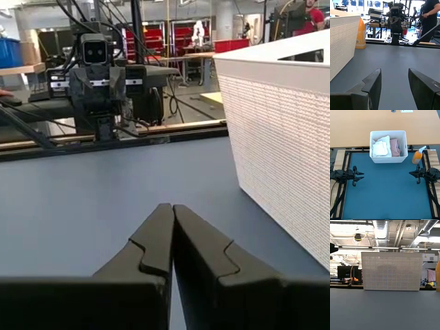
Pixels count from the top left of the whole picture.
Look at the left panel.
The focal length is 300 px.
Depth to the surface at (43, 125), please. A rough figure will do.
823 millimetres.
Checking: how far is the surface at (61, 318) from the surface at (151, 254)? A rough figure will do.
33 millimetres.
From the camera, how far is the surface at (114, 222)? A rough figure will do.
451 millimetres.
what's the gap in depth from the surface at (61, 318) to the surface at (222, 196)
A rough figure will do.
480 millimetres.
